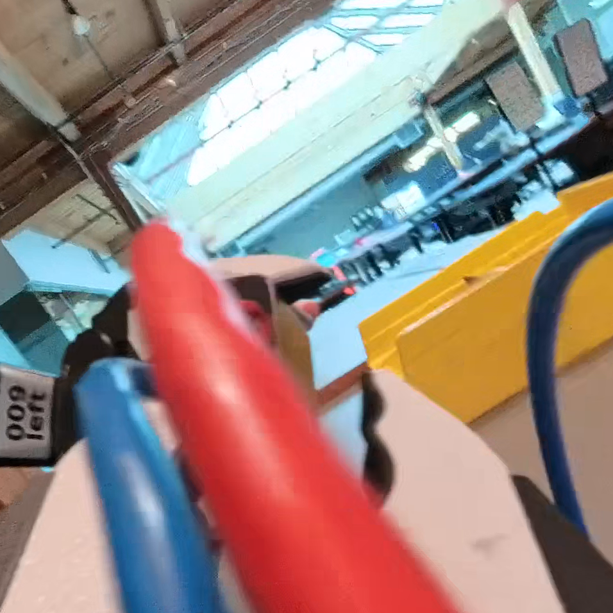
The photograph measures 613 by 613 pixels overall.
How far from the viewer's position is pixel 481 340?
0.437m

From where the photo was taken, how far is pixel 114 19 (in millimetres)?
4696

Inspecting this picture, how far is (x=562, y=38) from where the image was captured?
2961mm

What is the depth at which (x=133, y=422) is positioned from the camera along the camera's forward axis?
0.205ft

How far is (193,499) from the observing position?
56 millimetres

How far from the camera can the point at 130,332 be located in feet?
0.675

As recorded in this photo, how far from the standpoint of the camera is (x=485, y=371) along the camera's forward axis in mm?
442

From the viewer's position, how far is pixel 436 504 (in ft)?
0.267

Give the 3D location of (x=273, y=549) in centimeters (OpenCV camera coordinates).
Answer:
(-0.3, 2.1, 4.1)

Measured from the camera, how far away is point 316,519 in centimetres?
4.3
